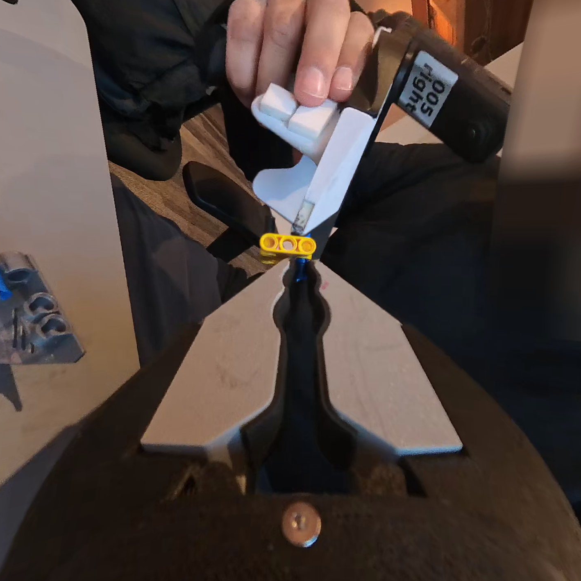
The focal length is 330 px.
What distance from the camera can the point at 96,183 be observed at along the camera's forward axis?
185 mm

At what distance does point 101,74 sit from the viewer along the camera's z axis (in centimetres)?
61.7

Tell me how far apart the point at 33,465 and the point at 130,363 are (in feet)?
0.167

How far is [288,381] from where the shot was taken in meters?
0.316

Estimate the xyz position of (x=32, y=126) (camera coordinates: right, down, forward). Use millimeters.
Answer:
(-123, -78, 165)

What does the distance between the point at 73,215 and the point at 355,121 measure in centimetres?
13.8

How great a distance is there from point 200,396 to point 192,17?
0.771 meters

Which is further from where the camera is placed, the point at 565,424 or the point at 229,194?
the point at 229,194

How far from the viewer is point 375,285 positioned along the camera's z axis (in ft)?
1.099

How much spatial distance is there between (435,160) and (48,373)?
1.382ft

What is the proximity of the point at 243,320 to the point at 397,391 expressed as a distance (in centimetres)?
4.6

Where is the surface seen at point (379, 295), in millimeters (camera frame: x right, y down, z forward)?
(92, 6, 330)

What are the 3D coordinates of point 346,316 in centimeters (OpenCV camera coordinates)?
(1.7, 0.8, 9.7)

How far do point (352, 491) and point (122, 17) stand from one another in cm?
76.8

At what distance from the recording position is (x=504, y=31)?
3.823m

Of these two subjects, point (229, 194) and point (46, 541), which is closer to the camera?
point (46, 541)

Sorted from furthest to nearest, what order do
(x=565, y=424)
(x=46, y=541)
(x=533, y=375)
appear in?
(x=533, y=375) > (x=565, y=424) > (x=46, y=541)

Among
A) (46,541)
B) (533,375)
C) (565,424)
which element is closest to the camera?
(46,541)

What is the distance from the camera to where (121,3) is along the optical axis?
1.846ft

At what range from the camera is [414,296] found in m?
0.316

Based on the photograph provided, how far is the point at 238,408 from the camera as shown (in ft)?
0.236

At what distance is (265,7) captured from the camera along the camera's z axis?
18.4 centimetres
